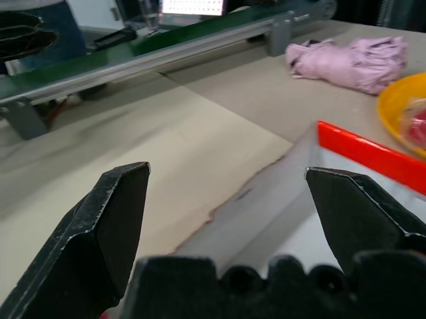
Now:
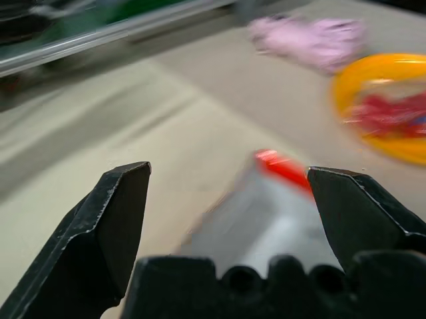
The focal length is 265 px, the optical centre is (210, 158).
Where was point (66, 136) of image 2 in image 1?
[97, 157]
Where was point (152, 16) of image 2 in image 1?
[187, 44]
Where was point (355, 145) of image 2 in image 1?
hidden
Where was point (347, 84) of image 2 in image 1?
[395, 101]
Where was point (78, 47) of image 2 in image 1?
[116, 73]
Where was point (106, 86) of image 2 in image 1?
[140, 111]
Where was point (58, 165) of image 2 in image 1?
[86, 184]
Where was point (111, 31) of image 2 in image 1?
[148, 58]
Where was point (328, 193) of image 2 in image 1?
on the gripper
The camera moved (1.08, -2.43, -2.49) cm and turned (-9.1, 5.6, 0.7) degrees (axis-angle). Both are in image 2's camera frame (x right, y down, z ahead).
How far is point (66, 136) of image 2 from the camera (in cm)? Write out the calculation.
Same point in image 1: (97, 157)
Lens distortion: small
Corrected for the turn = (97, 157) rotated by (9.1, -5.6, -0.7) degrees = (63, 115)
Parallax in y = 115 - 136 = -21 px
Pixels from centre = 115 - 158 = -43 px
Depth = (focal length * move down - pixels from centre * move ahead) / parallax = (265 * (-2.43) - (-43) * (-2.49)) / (-21) = (-643.95 - 107.07) / (-21) = -751.02 / (-21) = 35.8 cm
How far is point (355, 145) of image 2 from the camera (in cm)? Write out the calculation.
Same point in image 1: hidden, so can't triangulate
Depth by eye ≈ 30.3 cm
